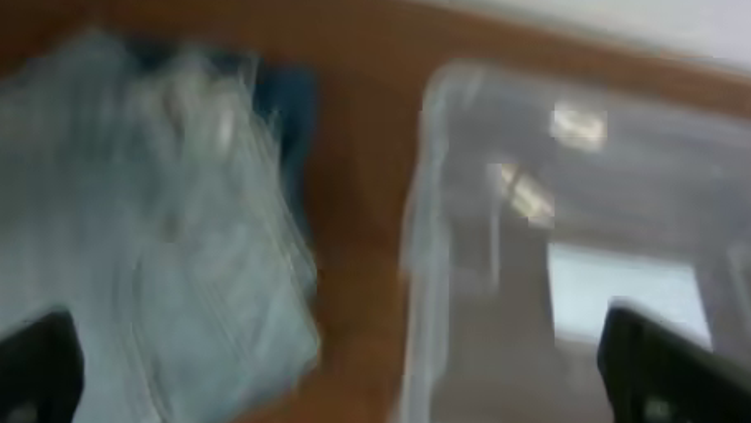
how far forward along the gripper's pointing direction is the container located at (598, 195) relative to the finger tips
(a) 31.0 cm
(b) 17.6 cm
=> (a) 31.0 cm
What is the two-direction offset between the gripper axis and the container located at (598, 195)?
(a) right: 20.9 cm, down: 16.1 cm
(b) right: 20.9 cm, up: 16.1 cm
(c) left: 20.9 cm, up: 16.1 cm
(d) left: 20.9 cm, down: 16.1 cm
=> (a) right: 20.9 cm, down: 16.1 cm
